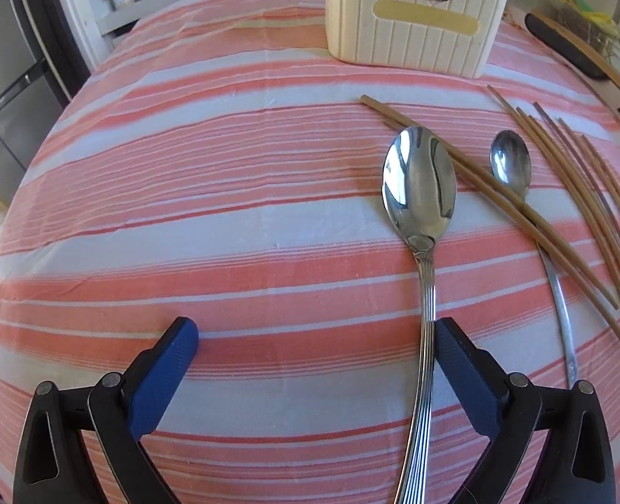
Give me the depth of the small spoon located at x=509, y=164.
a) 6.0 centimeters
b) 13.1 centimeters
=> b) 13.1 centimeters
Need to know the nearer one: point x=532, y=139 or the large steel spoon located at x=419, y=186.
a) the large steel spoon located at x=419, y=186
b) point x=532, y=139
=> a) the large steel spoon located at x=419, y=186
From this vantage point, how far off is the white utensil box located at x=414, y=15?
a) 15.1 centimeters
b) 7.9 centimeters
=> a) 15.1 centimeters
How far back from the lens is point x=331, y=412?
a) 15.3 centimeters
b) 24.7 centimeters
c) 9.5 centimeters
d) 39.8 centimeters
=> c) 9.5 centimeters
